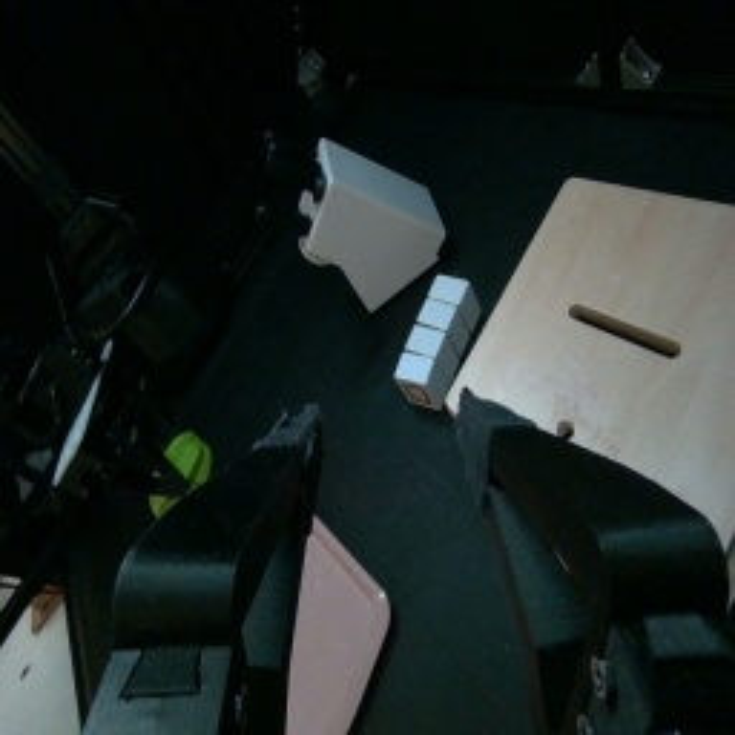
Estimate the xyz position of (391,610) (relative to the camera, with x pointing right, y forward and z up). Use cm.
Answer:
(1.7, 34.4, -14.0)

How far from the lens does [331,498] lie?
0.42 metres

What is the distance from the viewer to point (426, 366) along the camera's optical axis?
38.1cm

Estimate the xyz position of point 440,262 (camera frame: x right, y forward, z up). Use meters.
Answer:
(0.074, 0.472, 0.080)

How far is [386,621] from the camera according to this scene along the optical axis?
33.9 cm

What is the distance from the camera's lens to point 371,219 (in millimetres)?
432

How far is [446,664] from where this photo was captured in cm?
30.6

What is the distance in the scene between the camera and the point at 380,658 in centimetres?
33.2

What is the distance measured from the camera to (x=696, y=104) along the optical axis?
1.259 feet

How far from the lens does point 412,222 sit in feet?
1.46

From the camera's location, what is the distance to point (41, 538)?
24.01 inches
